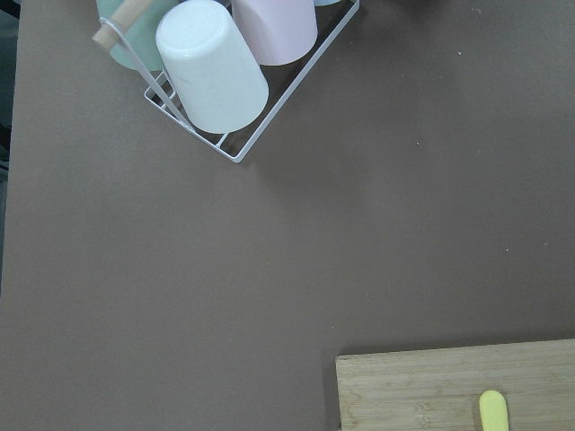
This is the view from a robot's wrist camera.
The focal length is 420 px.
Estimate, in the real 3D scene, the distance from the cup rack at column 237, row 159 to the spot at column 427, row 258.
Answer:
About 21.6 cm, straight-line.
